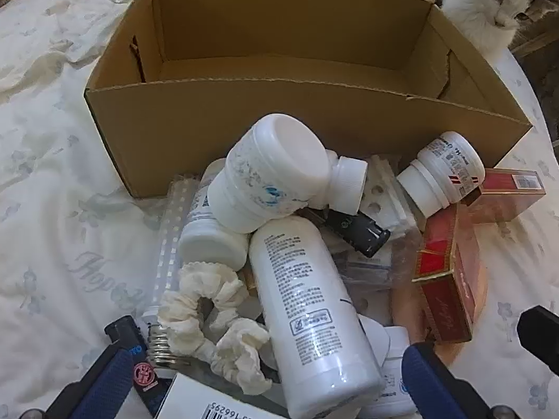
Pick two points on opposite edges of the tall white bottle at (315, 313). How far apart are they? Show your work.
Actual size ≈ 3.7 cm
Edge pixels: (266, 327), (352, 303)
Apparent size = sqrt((352 - 266)^2 + (327 - 303)^2) = 89 px
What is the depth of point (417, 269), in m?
0.162
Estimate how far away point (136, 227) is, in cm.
20.5
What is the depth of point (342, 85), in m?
0.141
